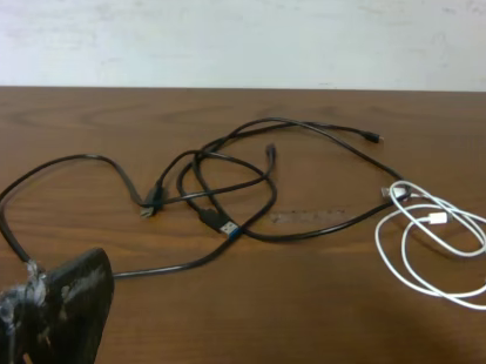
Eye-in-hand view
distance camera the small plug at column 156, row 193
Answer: 375 mm.
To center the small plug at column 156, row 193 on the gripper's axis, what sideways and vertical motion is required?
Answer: Left: 139 mm, down: 122 mm.
